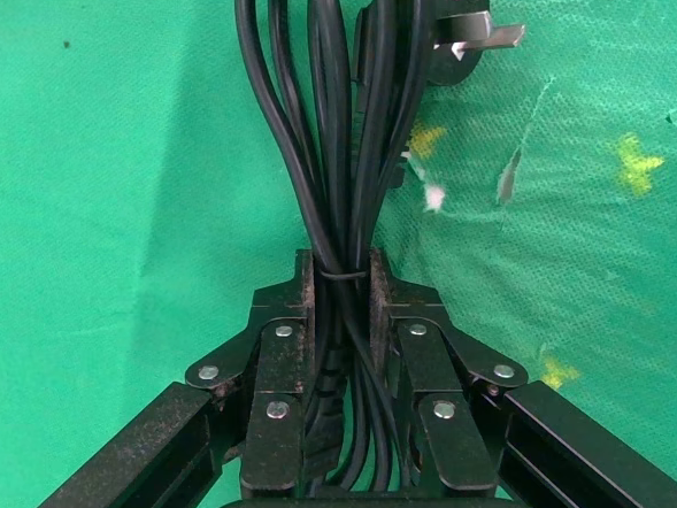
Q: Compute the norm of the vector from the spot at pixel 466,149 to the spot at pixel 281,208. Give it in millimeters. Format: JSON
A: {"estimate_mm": 64}
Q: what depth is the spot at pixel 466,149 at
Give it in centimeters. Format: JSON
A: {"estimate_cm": 16.2}
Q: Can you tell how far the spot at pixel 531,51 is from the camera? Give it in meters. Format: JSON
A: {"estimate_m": 0.154}
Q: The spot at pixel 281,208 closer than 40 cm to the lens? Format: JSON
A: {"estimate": true}
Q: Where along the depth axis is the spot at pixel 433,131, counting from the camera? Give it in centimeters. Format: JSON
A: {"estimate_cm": 16.3}
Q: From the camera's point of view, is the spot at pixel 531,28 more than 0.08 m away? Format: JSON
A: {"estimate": true}
